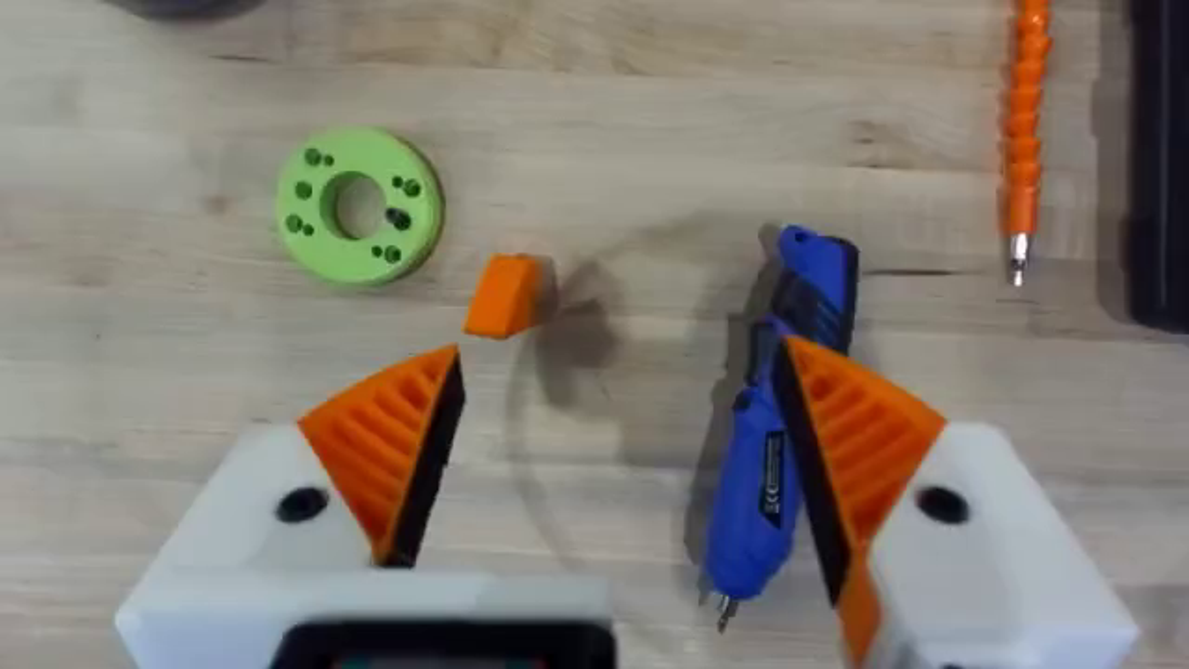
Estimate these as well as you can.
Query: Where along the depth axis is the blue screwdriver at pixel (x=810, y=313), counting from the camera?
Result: 35.7 centimeters from the camera.
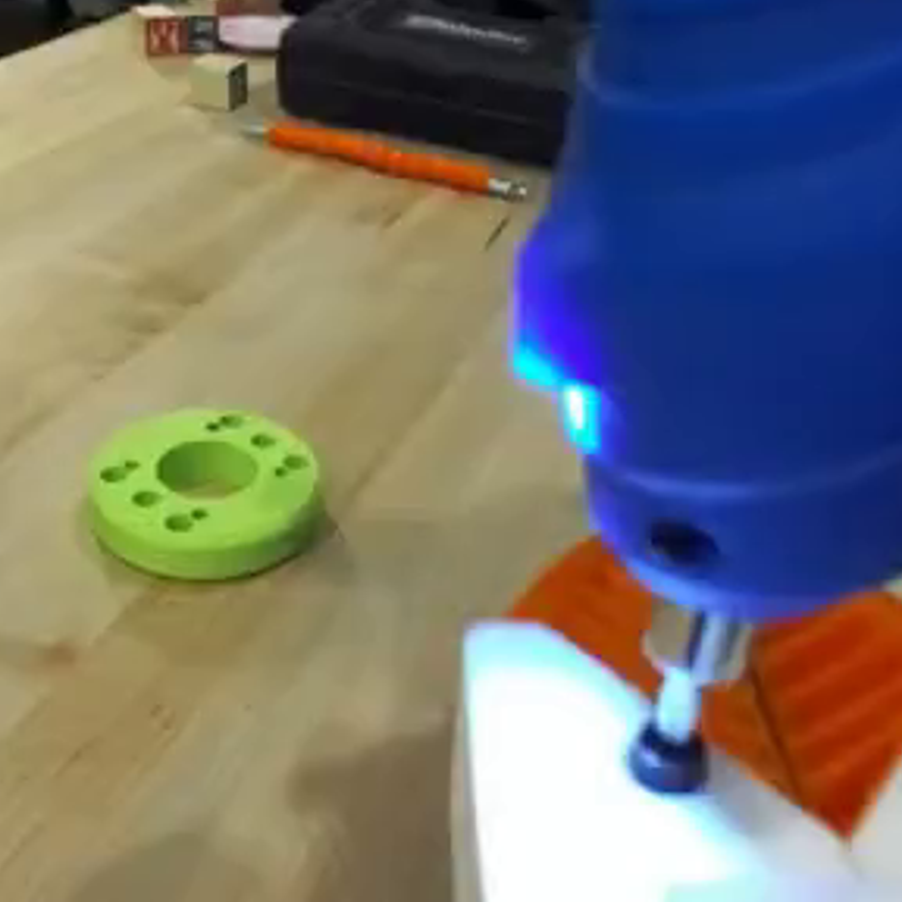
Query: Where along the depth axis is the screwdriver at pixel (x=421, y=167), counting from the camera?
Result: 73.4 centimeters from the camera.
